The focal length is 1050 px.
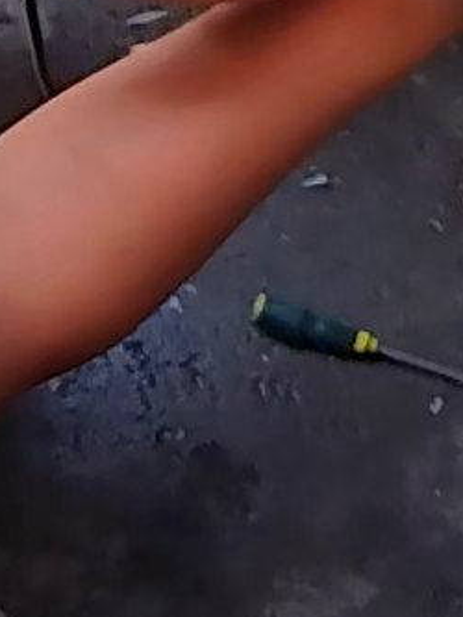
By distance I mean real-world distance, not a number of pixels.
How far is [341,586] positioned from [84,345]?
17.81 inches

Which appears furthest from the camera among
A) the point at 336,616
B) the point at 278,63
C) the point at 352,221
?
the point at 352,221

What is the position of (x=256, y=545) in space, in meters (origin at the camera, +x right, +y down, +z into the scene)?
(0.020, 0.192, 0.840)

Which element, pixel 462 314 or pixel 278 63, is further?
pixel 462 314

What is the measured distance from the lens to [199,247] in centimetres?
45.8

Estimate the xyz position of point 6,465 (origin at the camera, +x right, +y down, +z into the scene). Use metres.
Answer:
(-0.185, 0.129, 0.852)

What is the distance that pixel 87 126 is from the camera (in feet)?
1.458

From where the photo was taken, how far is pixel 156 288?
1.497 ft

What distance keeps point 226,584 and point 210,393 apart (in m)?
0.157

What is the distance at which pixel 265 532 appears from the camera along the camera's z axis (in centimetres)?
84.5

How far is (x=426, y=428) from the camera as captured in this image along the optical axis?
868mm

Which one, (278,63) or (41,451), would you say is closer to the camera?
(278,63)

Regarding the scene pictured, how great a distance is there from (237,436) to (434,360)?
17.4 cm

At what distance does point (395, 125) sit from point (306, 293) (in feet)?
0.580

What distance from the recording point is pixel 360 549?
84.2 cm

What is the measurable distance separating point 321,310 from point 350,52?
0.452 meters

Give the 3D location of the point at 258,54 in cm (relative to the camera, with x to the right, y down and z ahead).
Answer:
(1.1, -10.1, 43.8)

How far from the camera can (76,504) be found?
2.771 feet

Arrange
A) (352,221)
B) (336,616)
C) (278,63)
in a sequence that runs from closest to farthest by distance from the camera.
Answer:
(278,63) < (336,616) < (352,221)

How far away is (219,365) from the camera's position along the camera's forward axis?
875 millimetres

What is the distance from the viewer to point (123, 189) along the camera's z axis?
17.14 inches

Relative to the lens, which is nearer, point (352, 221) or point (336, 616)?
point (336, 616)

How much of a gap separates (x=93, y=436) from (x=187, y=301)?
0.139 metres
